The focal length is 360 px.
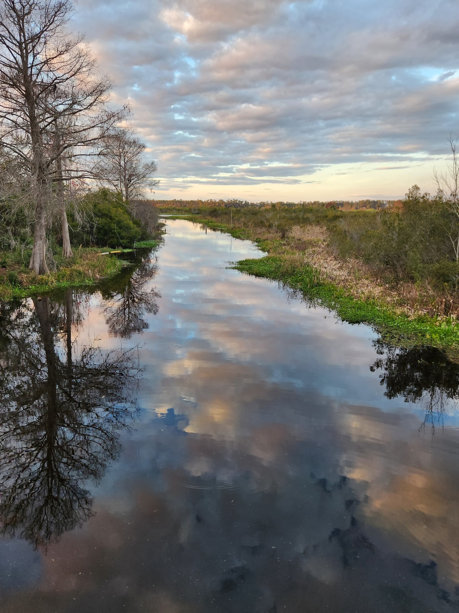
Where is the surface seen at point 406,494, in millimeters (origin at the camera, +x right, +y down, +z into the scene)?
(2657, 2824, 5426)

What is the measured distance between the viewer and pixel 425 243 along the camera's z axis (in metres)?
17.6

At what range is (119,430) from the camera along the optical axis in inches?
271

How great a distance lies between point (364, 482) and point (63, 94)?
21355mm

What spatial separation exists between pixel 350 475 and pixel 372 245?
59.5ft

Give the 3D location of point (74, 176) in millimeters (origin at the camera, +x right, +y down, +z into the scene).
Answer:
(-8479, -7082, 19656)

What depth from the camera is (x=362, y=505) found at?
516 cm

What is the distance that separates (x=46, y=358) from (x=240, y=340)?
5853 mm

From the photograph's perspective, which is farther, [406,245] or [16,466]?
[406,245]

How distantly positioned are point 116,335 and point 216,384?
5.11 metres

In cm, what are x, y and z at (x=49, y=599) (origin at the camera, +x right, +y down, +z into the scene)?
(-190, 308, 380)

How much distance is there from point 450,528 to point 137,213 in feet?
148

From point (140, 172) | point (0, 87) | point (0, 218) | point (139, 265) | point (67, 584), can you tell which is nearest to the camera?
point (67, 584)

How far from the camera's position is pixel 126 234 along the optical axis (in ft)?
119

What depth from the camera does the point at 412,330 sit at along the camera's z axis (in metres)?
12.5

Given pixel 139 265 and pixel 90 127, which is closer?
pixel 90 127

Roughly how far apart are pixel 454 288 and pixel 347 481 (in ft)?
38.8

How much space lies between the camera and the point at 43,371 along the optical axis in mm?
9297

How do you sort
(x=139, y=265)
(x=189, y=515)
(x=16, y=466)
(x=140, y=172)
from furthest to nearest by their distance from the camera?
(x=140, y=172)
(x=139, y=265)
(x=16, y=466)
(x=189, y=515)

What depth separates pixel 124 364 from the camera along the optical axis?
390 inches

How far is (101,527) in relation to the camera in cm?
466

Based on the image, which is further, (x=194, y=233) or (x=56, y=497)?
(x=194, y=233)

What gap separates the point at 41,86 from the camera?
17484mm
